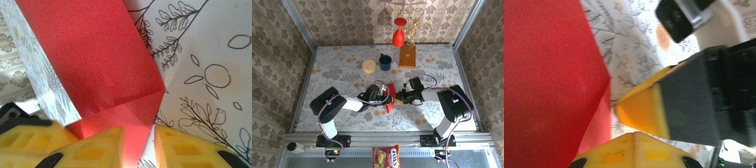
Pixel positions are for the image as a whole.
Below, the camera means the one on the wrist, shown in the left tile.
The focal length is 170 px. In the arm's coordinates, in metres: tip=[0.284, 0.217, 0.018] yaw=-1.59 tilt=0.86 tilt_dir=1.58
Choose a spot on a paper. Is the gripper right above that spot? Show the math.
Paper: pixel (85, 45)
Spot straight below the gripper: (148, 128)
Error right in the image ≈ -0.045 m
Error up in the image ≈ 0.042 m
Image right, in the arm's axes = (cos(yaw), sin(yaw)) = (cos(-1.59), sin(-1.59)) = (-0.019, -1.000)
Image up, in the arm's axes = (-sin(yaw), cos(yaw)) = (1.000, -0.019)
Move = error right × image right + error up × image up = -0.045 × (-0.019, -1.000) + 0.042 × (1.000, -0.019) = (0.043, 0.044) m
Goal = tip + move = (0.284, 0.217) + (0.043, 0.044) = (0.327, 0.261) m
Distance to move = √(0.043² + 0.044²) = 0.062 m
Lined up (within 0.02 m)? 0.062 ≥ 0.02, so no
